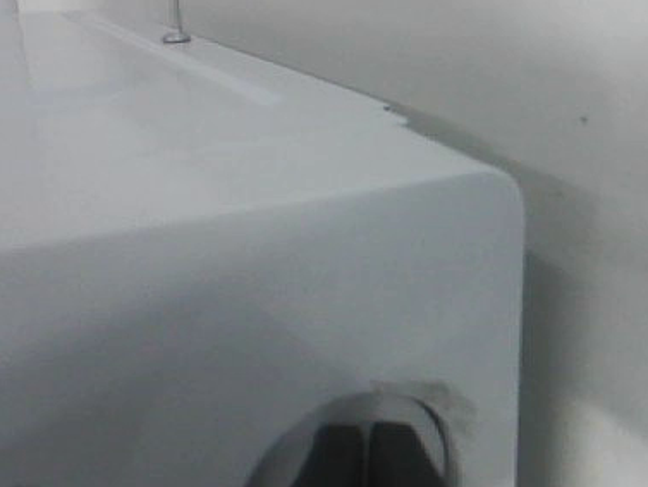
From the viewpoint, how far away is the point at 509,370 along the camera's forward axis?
0.126 meters

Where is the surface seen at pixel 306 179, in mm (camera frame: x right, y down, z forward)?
(-2, -8, 114)

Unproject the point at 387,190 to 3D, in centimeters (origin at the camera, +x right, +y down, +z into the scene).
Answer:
(0.8, -0.7, 11.0)

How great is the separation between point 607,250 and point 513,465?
36mm

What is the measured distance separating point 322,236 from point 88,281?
29mm

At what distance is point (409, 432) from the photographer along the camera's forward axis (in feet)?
0.377

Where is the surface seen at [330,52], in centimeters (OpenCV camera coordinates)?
(0.2, -4.8, 21.6)

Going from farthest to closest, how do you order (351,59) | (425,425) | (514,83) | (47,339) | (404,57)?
(351,59) → (404,57) → (514,83) → (425,425) → (47,339)

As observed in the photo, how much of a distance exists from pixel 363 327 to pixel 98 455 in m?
0.036

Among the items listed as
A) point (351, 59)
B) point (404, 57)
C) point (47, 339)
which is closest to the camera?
point (47, 339)

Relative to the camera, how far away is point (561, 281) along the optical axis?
14.2cm

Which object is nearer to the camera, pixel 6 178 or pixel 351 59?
pixel 6 178

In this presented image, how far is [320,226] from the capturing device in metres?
0.107

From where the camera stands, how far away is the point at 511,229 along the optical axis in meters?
0.120

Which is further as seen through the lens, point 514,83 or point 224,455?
point 514,83

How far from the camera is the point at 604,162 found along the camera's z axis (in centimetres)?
12.9

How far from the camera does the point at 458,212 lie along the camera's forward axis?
115 mm

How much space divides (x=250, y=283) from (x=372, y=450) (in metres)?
0.026

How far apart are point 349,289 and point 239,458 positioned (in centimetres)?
2.6

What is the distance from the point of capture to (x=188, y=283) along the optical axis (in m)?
0.101

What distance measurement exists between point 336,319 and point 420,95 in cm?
7.9

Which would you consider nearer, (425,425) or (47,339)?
(47,339)

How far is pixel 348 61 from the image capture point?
20.7 cm
